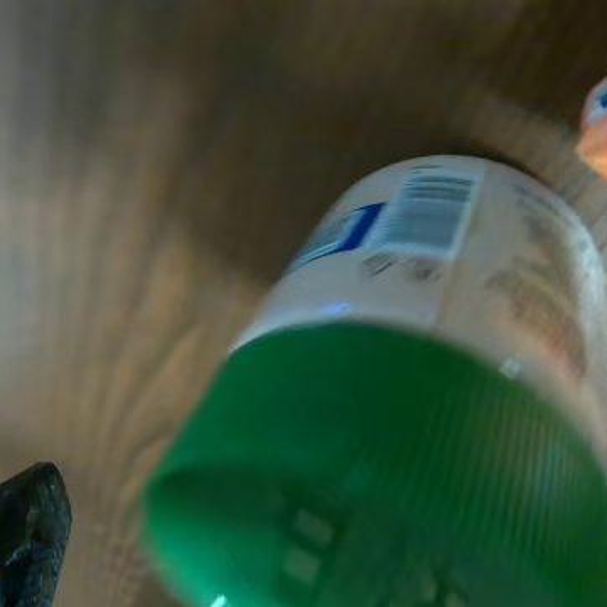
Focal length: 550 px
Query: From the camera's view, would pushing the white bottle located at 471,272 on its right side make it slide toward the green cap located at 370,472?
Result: Yes
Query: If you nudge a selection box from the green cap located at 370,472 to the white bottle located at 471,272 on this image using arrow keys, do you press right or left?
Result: Right
